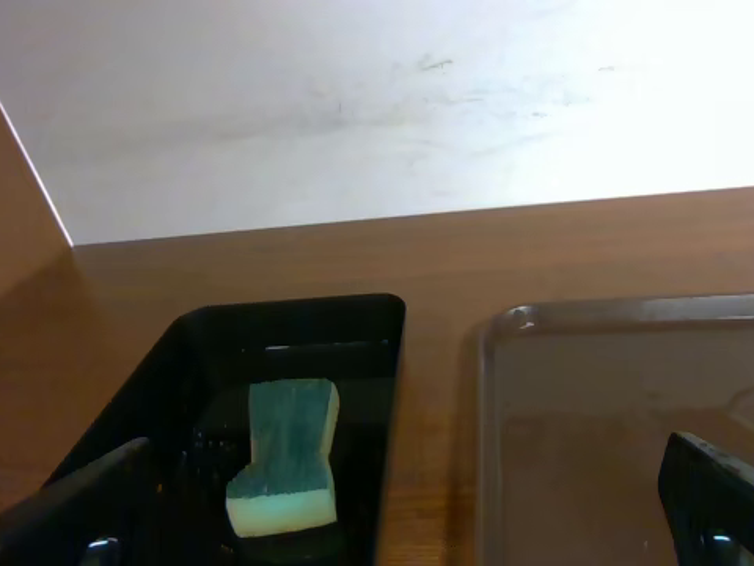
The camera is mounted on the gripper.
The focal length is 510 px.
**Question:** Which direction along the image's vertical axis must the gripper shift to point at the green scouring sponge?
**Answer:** down

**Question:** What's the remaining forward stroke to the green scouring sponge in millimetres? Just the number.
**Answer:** 111

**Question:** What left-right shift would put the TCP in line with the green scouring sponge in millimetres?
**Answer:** left: 67

